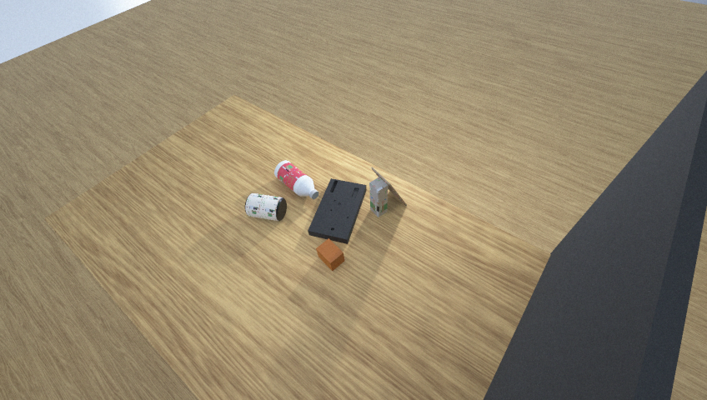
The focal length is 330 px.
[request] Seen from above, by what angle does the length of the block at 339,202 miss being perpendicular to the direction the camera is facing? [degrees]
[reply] 73
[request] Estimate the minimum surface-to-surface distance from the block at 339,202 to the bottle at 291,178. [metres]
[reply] 0.015
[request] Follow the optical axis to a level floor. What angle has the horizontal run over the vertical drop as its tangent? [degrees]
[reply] 38
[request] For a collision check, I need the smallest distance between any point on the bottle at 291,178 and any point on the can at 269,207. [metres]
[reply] 0.044
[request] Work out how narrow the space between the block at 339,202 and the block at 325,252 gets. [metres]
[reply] 0.022
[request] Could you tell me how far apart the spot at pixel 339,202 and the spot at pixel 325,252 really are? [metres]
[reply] 0.193
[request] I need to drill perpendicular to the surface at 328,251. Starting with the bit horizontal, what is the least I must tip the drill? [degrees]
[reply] 90
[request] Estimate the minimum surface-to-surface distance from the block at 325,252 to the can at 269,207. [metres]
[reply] 0.170
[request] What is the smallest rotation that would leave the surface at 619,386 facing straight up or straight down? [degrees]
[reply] 90
